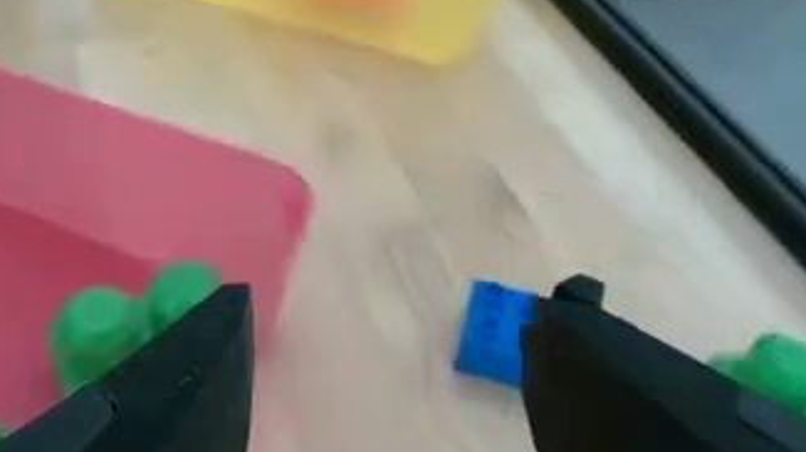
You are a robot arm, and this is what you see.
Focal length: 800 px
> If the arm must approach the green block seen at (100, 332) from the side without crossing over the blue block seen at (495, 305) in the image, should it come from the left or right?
left
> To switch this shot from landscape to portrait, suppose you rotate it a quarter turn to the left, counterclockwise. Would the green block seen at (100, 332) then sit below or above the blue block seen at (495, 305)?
below
